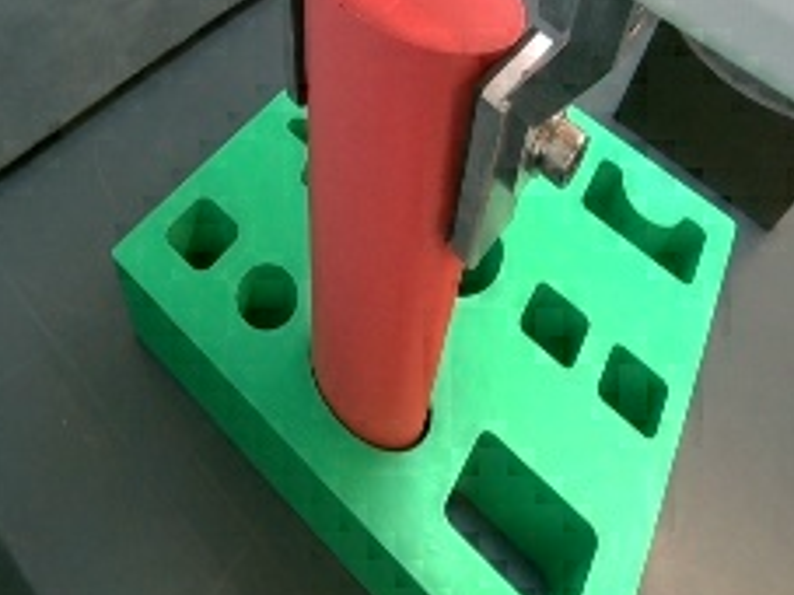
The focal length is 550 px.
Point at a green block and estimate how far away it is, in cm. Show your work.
Location: (512, 544)
Opposite edges: (304, 520), (673, 183)
Size in the image = sqrt((673 - 304)^2 + (520 - 183)^2) = 500 px
Actual size: about 24.2 cm
Distance = focal length * actual size / size in the image = 550 * 24.2 / 500 = 26.6 cm
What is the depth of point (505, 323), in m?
0.248
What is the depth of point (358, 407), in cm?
19.3
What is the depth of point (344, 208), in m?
0.142
